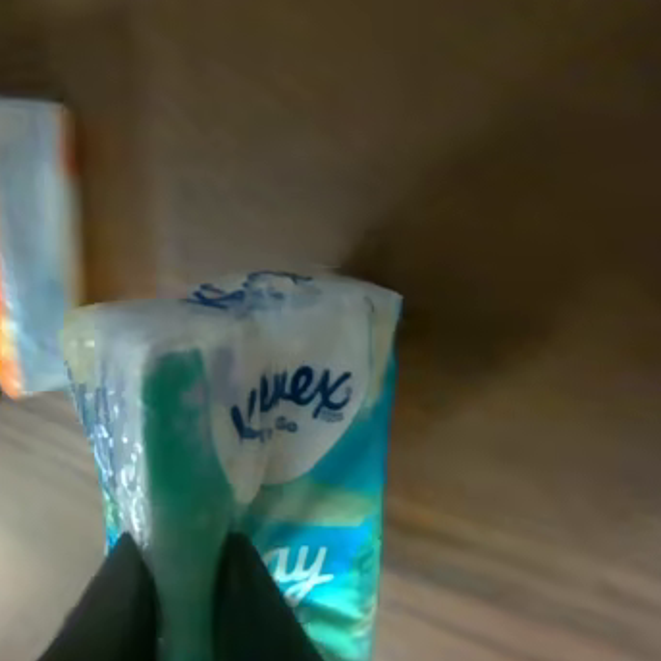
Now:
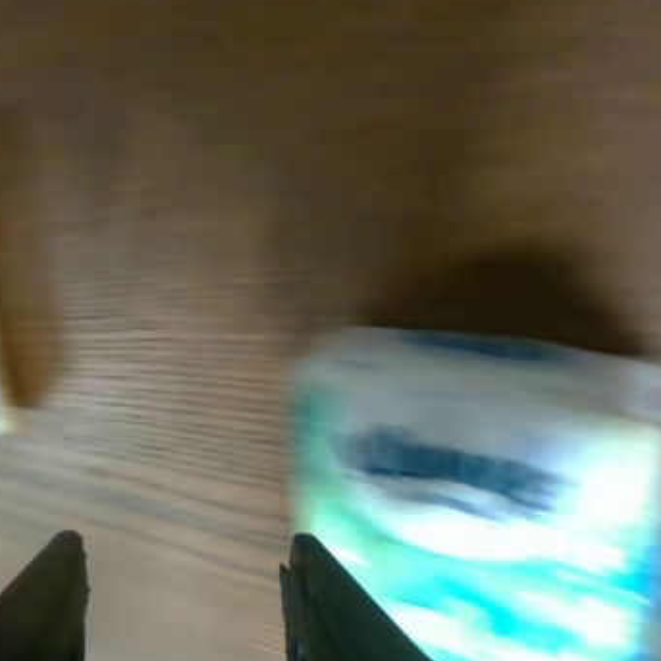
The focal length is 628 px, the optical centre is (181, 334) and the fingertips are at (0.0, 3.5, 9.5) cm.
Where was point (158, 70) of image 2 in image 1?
out of view
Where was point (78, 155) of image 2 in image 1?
[178, 70]
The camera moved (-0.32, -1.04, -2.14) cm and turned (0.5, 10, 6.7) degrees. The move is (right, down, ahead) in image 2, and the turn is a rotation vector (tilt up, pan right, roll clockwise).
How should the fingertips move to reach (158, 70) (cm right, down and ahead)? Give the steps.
Same point in image 1: out of view, so can't triangulate
Depth ≈ 12.5 cm
Right of the camera = (x - centre x) × depth / focal length = (158 - 181) × 12.5 / 628 = -0.5 cm
Down from the camera = (y - centre y) × depth / focal length = (70 - 334) × 12.5 / 628 = -5.3 cm
Offset = (right, down, depth) - fingertips = (-0.5, -5.3, 12.5) - (0.0, 3.5, 9.5) = (-0.5, -8.8, 3.0) cm
Between the fingers? no
